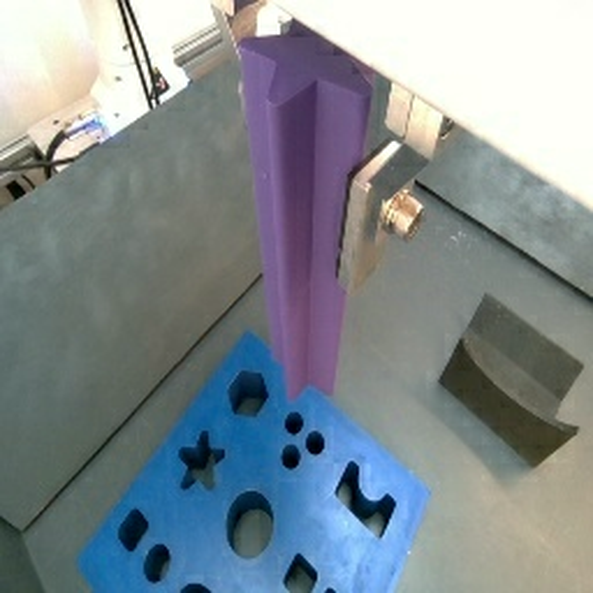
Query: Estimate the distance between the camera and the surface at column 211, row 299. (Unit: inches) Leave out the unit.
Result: 18.6
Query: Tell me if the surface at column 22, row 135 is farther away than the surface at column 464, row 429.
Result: yes
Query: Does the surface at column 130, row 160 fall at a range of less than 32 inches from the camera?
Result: yes
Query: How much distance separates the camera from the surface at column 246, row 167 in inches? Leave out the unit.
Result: 19.6
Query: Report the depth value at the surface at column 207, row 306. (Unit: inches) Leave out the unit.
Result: 18.5
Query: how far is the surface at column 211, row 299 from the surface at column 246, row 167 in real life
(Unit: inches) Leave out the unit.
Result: 5.7
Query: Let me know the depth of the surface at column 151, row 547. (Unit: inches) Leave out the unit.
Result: 12.4
